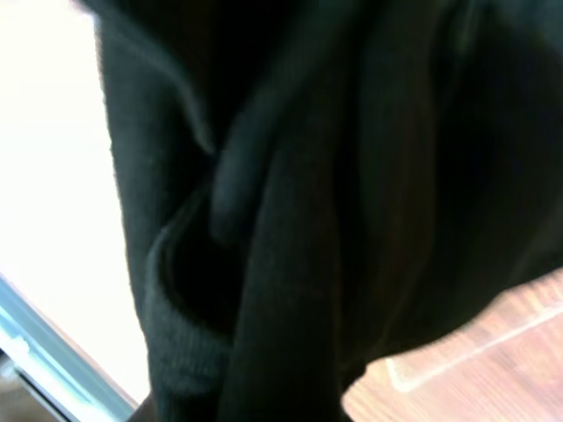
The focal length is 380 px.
Q1. For this image, determine the depth of point (31, 167).
A1. approx. 27.3cm

Q2. Say the depth of point (76, 264).
A2. approx. 29.8cm

Q3. Tell me if point (535, 314) is beyond 49cm from the camera.
A3. no

Q4. From where the camera stands, is point (68, 361) or point (411, 367) closer?
A4. point (411, 367)

Q5. From this vantage point, how far off is point (59, 96)?
A5. approx. 25.0cm

